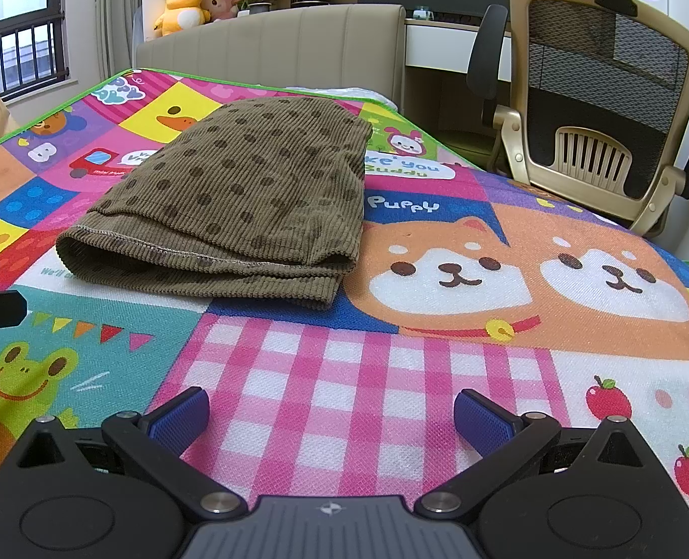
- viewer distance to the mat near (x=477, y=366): 0.172 m
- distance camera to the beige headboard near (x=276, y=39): 1.210 m
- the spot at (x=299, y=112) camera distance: 0.307 m
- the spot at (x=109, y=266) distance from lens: 0.229 m
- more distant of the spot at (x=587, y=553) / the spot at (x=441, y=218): the spot at (x=441, y=218)
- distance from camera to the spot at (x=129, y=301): 0.204 m
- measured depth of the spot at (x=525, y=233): 0.296 m
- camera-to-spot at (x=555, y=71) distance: 0.659 m
